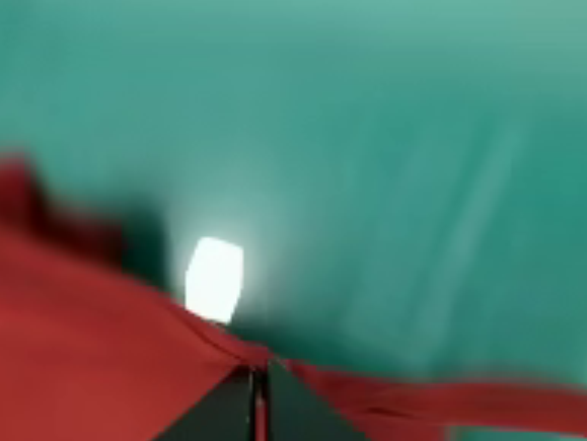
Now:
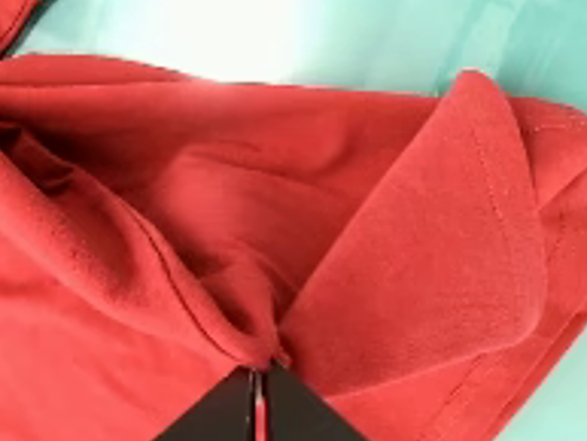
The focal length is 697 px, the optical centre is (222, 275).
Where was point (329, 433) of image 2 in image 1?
on the gripper
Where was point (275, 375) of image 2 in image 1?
on the gripper
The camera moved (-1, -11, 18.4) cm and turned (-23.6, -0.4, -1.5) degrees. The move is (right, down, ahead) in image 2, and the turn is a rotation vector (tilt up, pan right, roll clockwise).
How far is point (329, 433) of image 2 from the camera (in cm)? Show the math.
Match in image 1: it moves with the camera, so can't triangulate
Depth ≈ 12.2 cm
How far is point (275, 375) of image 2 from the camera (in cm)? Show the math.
Match in image 1: it moves with the camera, so can't triangulate
Depth ≈ 15.4 cm
